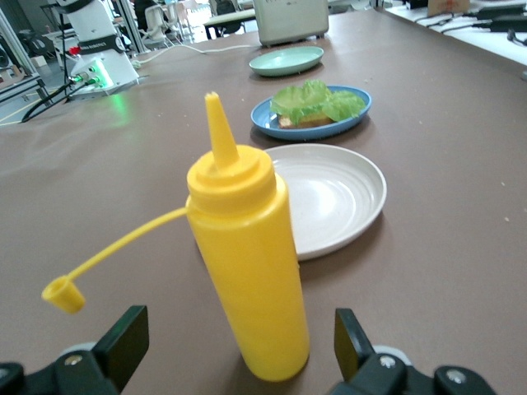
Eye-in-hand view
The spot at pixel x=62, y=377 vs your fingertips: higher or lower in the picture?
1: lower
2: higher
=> 1
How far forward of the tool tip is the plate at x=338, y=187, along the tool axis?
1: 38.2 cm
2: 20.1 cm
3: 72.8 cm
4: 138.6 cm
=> 2
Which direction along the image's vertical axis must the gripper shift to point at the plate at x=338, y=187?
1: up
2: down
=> 1
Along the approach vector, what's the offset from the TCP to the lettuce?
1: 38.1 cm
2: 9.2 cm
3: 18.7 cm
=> 1
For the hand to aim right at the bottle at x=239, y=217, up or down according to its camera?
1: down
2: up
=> 2
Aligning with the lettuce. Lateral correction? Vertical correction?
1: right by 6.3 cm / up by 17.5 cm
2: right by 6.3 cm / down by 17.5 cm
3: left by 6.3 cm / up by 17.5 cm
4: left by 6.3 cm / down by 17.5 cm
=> 1
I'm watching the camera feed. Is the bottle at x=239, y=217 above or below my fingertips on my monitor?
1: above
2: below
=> 1
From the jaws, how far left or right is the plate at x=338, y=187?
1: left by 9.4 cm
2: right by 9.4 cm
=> 2
